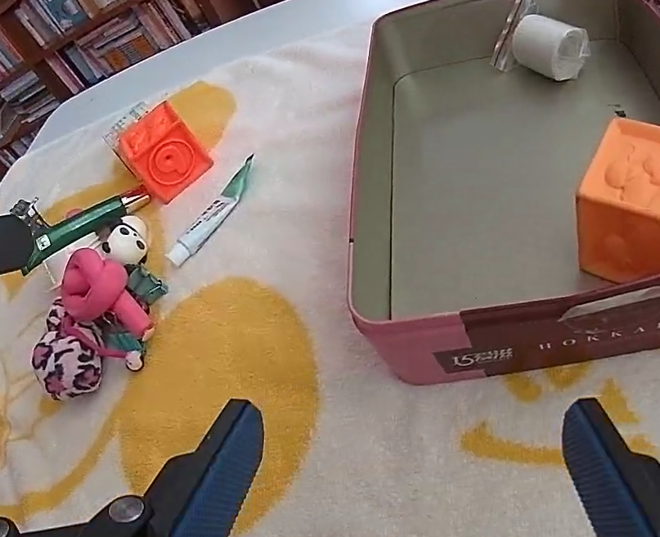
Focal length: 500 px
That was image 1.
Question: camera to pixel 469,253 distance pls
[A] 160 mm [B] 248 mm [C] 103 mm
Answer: [B] 248 mm

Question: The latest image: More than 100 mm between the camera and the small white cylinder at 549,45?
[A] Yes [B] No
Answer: [A] Yes

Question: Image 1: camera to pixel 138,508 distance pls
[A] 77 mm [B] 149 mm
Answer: [A] 77 mm

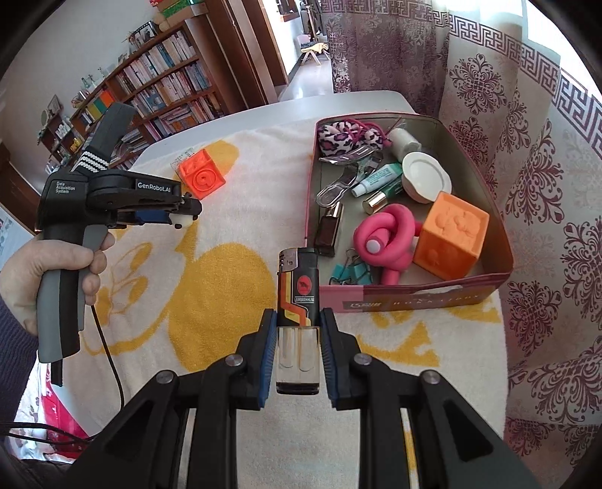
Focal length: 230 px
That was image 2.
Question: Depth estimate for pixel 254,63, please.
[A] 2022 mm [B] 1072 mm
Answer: [B] 1072 mm

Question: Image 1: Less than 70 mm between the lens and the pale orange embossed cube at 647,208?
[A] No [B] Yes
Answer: [A] No

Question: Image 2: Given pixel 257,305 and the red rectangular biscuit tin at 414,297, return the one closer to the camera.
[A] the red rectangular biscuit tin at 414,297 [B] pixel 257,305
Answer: [A] the red rectangular biscuit tin at 414,297

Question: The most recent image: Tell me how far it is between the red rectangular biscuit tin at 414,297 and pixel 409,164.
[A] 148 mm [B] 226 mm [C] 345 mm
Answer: [A] 148 mm

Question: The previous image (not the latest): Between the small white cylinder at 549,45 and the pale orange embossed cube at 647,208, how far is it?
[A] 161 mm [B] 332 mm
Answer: [A] 161 mm

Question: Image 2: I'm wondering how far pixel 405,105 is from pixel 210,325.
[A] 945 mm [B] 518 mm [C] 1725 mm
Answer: [B] 518 mm

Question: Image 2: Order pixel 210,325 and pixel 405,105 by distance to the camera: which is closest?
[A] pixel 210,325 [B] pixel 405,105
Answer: [A] pixel 210,325

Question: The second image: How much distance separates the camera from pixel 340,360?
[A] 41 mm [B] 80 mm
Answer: [B] 80 mm

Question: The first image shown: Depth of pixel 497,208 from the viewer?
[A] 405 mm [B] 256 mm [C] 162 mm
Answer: [B] 256 mm

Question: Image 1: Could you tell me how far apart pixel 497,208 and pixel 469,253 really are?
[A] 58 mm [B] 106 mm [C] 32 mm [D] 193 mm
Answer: [C] 32 mm

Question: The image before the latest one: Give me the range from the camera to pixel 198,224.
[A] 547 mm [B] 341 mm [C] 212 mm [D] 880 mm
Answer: [B] 341 mm

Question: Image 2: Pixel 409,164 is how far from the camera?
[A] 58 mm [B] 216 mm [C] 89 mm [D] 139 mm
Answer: [B] 216 mm

